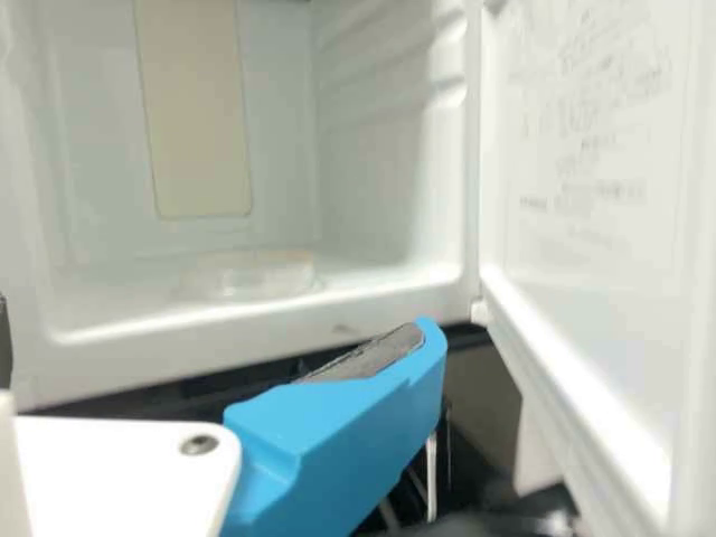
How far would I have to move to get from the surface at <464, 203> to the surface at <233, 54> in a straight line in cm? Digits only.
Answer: 31.3
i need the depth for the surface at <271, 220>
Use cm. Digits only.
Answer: 55.3
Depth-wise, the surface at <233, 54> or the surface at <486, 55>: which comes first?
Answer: surface at <486, 55>
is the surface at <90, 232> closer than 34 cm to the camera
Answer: No
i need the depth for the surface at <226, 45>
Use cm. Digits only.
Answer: 51.3
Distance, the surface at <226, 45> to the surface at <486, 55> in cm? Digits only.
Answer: 29.3
